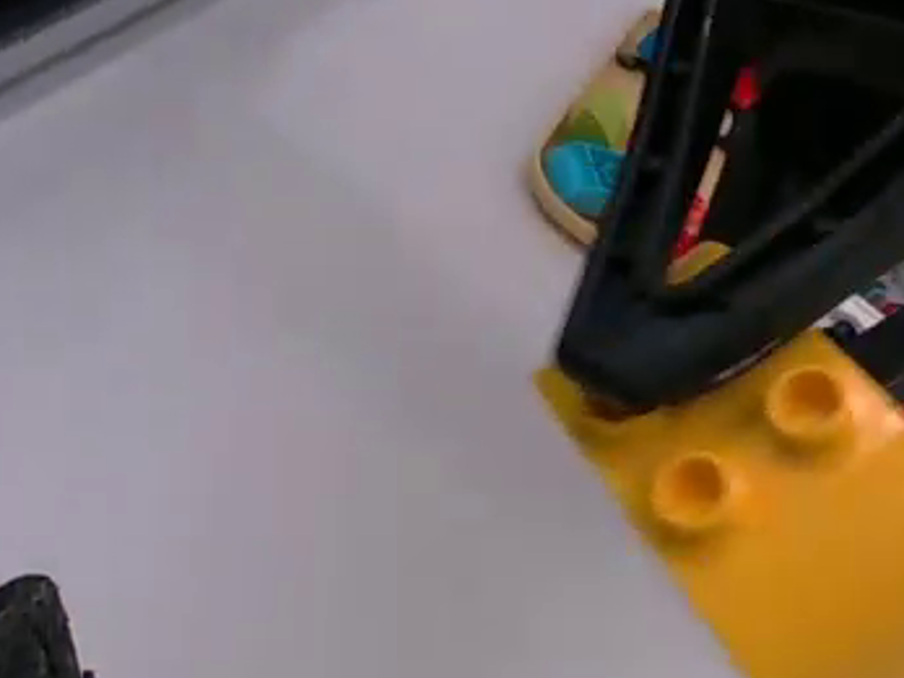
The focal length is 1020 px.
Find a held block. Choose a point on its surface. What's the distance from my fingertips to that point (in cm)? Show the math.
Where the fingertips would meet: at (574, 629), depth ≈ 9.5 cm
Held block: at (837, 544), depth ≈ 10.8 cm
Forward = object depth − fingertip depth = 10.8 − 9.5 = 1.3 cm
Right of the fingertips ≈ 2.8 cm
Down from the fingertips ≈ -0.4 cm
Straight-line distance = √(forward² + right² + down²) = √(1.3² + 2.8² + (-0.4)²) = 3.1 cm
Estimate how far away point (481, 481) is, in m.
0.382
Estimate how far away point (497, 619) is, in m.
0.350
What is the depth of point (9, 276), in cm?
33.0
